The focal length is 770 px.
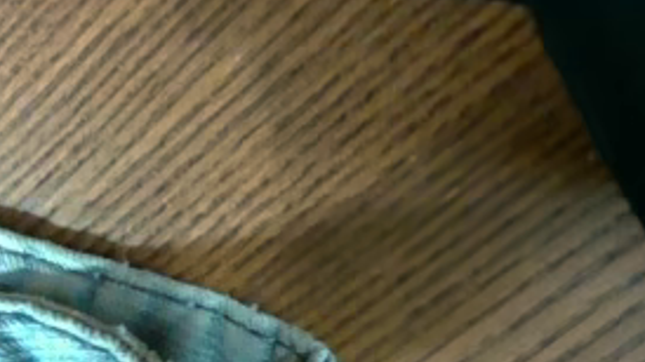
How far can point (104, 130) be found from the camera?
10.3cm

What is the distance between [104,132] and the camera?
4.05 inches

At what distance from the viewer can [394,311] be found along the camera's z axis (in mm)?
106

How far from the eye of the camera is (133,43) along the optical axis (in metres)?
0.101

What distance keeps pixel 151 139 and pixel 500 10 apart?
0.048 m

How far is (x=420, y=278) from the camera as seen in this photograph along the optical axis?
10.5 cm

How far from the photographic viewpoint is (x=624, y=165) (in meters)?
0.098

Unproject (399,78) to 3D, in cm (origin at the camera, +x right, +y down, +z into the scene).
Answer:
(0.9, -1.3, 10.1)

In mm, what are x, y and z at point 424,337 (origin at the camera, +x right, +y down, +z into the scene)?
(14, 22, 106)

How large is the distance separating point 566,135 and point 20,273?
7.6 centimetres

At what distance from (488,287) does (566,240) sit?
0.038 ft

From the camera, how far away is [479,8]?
0.100 m

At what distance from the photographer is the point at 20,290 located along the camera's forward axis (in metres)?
0.105

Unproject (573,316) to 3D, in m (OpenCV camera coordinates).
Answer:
(0.033, 0.018, 0.105)

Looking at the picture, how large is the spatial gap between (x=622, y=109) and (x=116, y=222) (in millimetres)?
66

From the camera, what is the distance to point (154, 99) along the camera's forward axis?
10.2cm

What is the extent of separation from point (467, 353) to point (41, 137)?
6.6 cm

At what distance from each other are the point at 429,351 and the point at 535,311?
1.5 cm
